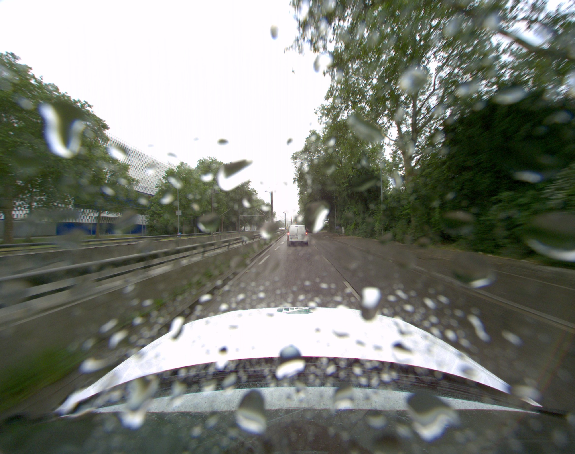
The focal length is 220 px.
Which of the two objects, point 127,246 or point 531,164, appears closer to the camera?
point 531,164

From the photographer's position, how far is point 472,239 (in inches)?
430

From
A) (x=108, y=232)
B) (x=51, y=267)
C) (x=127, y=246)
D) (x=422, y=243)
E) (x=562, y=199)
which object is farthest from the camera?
(x=108, y=232)

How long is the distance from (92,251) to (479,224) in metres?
19.3

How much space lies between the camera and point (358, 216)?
31591 millimetres

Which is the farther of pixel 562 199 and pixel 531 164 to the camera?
pixel 531 164

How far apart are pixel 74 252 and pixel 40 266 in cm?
143

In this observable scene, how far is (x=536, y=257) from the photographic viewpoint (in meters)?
7.64

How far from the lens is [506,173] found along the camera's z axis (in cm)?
1021

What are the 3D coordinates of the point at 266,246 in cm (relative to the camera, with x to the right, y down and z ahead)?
(-181, 150, 1544)

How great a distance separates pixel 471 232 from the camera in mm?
11334

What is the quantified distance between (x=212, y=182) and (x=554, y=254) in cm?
5938

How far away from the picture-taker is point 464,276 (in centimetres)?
621

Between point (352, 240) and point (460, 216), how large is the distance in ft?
36.4

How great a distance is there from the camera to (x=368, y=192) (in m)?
29.0

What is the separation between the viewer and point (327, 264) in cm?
884

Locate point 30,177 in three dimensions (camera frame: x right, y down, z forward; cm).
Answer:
(-3258, -592, 2683)

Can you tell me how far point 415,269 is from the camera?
7.84 metres

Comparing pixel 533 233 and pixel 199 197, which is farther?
pixel 199 197

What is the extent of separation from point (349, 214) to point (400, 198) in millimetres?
16876

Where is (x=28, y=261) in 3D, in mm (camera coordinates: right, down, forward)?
(-10172, 1377, 8323)

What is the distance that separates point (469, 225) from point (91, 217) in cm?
7201

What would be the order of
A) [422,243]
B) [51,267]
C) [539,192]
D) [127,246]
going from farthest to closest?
1. [422,243]
2. [127,246]
3. [51,267]
4. [539,192]
